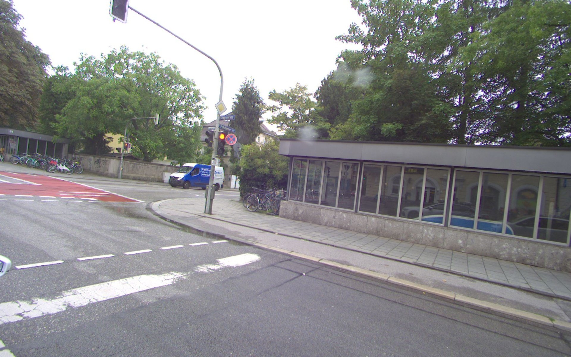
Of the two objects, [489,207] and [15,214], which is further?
[489,207]

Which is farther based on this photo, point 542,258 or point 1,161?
point 1,161

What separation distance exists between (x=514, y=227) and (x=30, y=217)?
45.3 feet

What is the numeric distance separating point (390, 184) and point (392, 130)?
11.2 feet

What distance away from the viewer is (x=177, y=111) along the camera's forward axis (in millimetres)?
31736

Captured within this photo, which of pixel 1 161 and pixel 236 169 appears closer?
pixel 1 161

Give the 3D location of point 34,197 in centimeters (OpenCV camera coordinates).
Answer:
(-861, 37, 1000)

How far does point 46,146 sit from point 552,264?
3844 centimetres

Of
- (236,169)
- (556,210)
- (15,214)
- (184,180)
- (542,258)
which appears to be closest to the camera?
(15,214)

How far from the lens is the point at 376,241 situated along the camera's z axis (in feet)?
29.4

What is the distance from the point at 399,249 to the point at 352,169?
6934 mm

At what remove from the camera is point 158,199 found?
14981mm

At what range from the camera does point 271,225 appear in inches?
389

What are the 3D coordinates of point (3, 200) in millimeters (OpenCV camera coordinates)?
(-8442, 393, 8755)

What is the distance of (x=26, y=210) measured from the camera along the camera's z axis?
7762 millimetres

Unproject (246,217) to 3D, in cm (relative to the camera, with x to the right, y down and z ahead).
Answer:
(-152, 113, 1125)

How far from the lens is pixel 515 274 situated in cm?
682

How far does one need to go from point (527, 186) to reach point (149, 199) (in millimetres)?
15942

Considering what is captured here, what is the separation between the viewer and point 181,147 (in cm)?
3186

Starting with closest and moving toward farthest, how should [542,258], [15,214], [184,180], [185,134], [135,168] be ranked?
[15,214]
[542,258]
[184,180]
[135,168]
[185,134]

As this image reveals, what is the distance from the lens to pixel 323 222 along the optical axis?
434 inches

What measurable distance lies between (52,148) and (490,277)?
40215 millimetres

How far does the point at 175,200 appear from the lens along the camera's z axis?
1487cm
